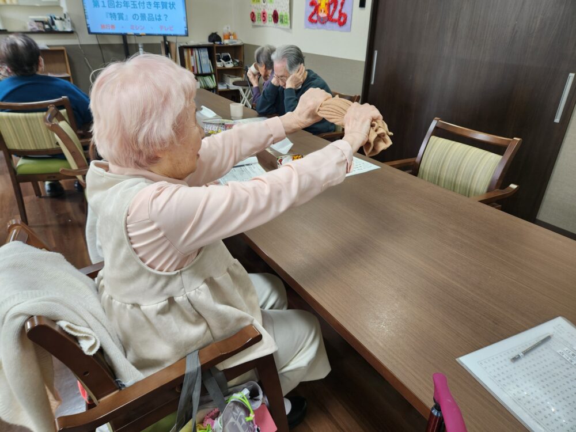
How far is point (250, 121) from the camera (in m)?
2.505
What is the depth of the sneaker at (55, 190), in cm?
316.7
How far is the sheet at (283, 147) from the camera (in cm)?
199.2
